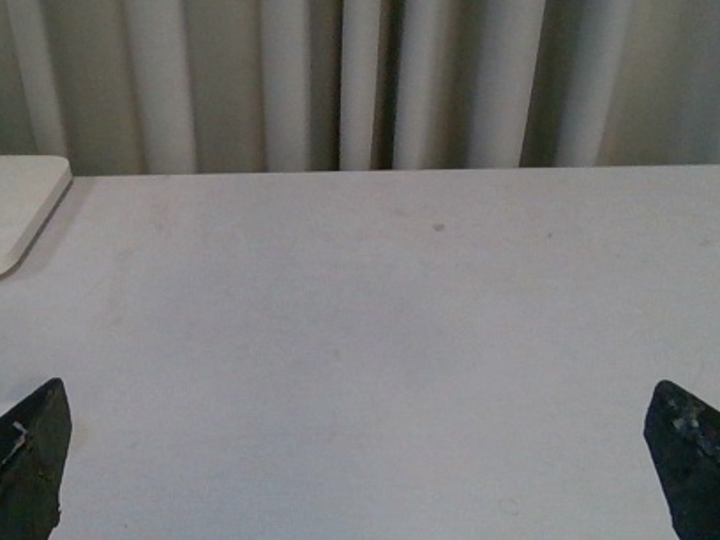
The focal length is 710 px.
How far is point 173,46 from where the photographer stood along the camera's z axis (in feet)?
1.71

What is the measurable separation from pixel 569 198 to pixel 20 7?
1.433 ft

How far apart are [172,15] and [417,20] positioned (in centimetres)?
18.5

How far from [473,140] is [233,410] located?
348 millimetres

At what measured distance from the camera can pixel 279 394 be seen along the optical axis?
1.146 feet

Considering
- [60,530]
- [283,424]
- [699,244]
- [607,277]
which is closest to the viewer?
[60,530]

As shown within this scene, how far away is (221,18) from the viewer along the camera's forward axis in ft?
1.80

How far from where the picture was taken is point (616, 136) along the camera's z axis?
621 millimetres

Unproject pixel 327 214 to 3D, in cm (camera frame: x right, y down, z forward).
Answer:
(-2.4, -4.0, 50.4)

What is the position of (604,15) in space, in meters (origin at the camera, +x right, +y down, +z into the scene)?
(0.181, -0.191, 0.535)

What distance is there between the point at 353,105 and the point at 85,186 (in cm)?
22.2

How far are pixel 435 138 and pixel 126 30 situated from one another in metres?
0.27

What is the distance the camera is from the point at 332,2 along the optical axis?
0.54 meters

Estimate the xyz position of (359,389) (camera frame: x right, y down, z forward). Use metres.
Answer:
(-0.001, 0.059, 0.356)

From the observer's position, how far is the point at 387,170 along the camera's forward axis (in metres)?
0.62

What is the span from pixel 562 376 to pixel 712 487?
0.29m

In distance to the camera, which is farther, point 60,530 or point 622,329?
point 622,329

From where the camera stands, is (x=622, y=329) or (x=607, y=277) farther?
(x=607, y=277)

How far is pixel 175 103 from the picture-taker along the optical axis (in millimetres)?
548

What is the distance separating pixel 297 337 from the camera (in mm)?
386

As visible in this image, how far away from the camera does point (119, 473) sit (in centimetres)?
30.1

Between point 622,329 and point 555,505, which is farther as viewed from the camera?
point 622,329

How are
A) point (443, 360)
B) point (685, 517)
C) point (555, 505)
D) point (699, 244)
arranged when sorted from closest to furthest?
point (685, 517) → point (555, 505) → point (443, 360) → point (699, 244)
